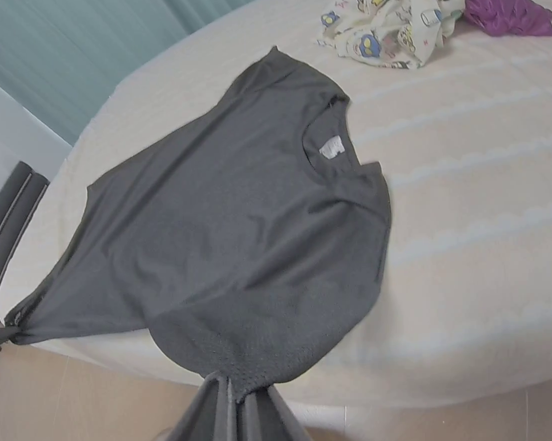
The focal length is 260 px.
Pixel (270, 20) is at a depth of 0.70 meters.
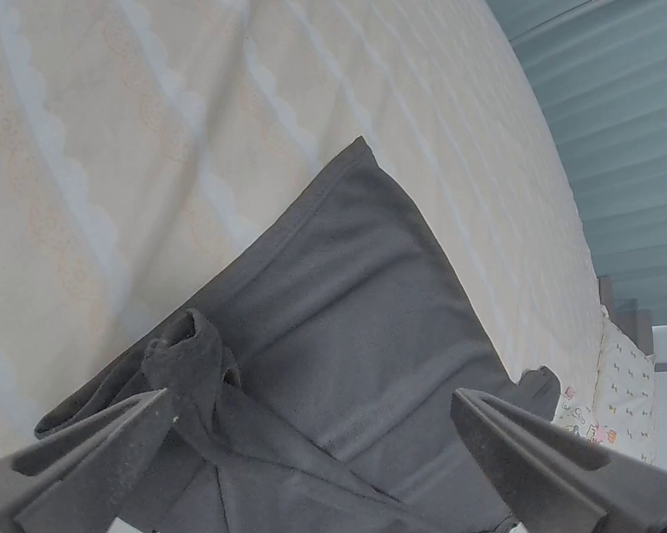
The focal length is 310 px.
Pixel (323, 450) is at a depth of 0.19 meters.
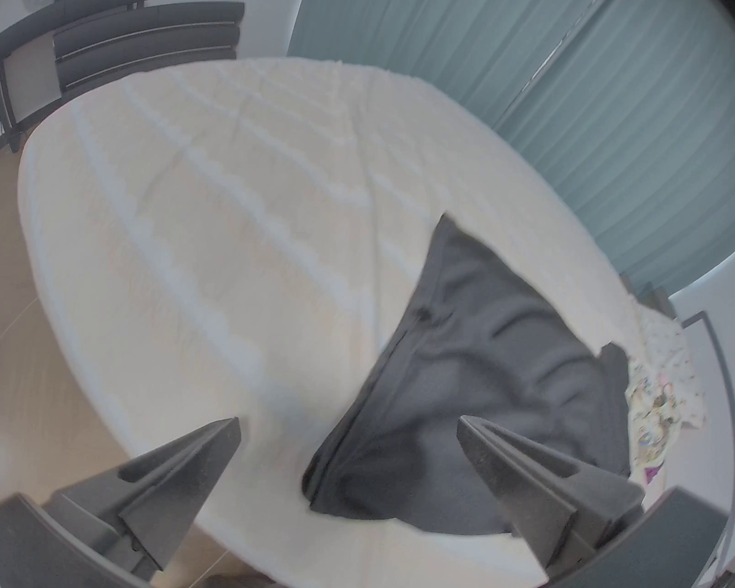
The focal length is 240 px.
Pixel (413, 118) is at a depth of 0.45 meters.
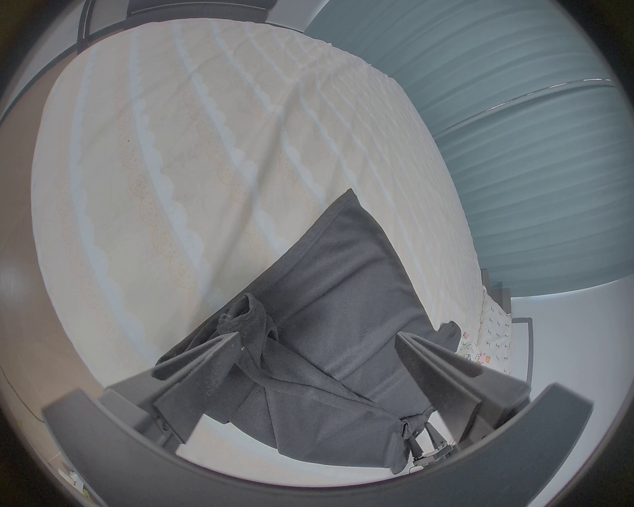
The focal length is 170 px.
Pixel (390, 362) is at a depth of 0.23 meters.
